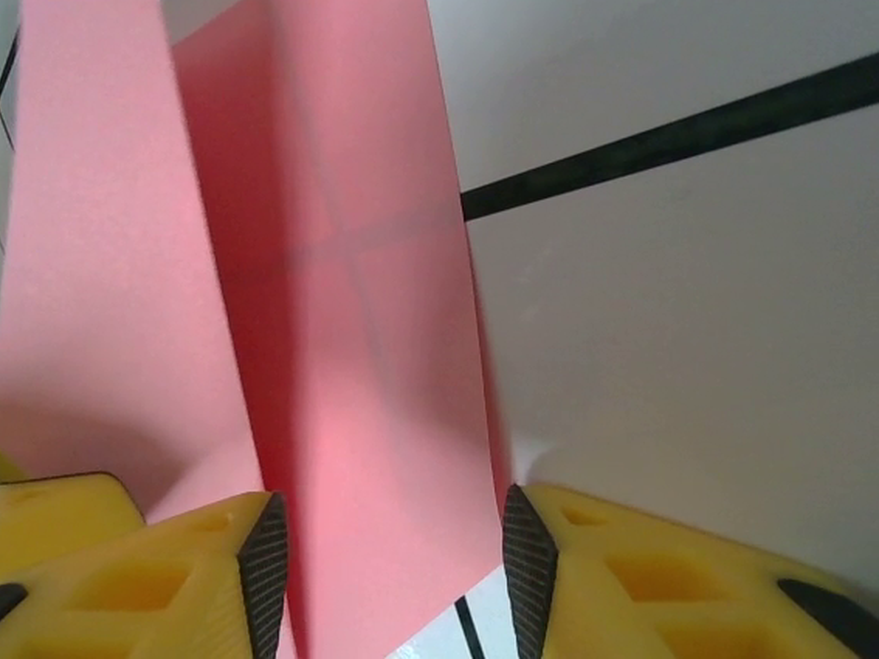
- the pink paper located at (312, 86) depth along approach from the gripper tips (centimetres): 3.8
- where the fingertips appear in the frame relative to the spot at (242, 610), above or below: above
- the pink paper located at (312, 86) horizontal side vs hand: left
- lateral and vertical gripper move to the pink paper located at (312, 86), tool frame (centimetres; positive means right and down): (-1.4, -5.8)
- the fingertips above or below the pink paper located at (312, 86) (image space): below
